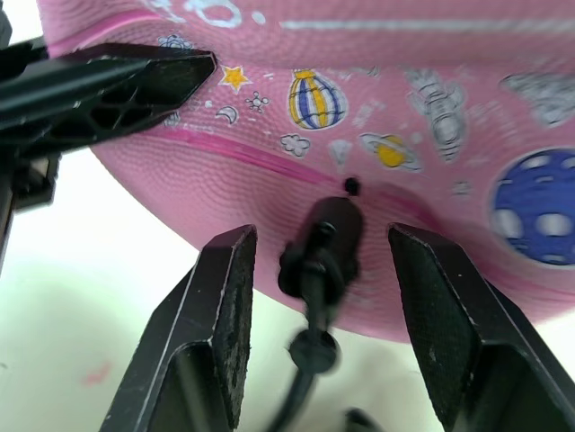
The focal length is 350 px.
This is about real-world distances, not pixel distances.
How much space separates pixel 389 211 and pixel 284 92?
50 mm

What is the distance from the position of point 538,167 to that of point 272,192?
7.6cm

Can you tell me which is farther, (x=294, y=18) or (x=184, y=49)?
(x=184, y=49)

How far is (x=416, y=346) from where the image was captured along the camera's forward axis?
0.265 ft

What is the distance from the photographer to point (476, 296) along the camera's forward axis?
0.208ft

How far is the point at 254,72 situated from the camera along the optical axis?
11.0cm

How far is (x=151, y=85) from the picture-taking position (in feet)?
0.349

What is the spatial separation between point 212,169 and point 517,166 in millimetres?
91

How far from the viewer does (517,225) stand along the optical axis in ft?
0.282

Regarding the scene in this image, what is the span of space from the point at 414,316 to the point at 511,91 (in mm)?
55

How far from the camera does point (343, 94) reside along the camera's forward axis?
101 mm

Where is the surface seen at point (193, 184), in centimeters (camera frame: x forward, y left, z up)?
(12.8, 3.4, 1.1)

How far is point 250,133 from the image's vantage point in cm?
11.9

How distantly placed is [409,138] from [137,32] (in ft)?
0.277

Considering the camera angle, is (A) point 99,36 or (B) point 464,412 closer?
(B) point 464,412

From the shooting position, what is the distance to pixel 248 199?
125 mm

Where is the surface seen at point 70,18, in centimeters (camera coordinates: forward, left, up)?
(10.0, 6.2, 5.6)

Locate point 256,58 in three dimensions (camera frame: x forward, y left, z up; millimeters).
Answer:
(103, 9, 45)

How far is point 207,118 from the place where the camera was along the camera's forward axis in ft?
0.394

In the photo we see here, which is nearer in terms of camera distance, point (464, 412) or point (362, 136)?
point (464, 412)

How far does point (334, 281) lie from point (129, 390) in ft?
0.167
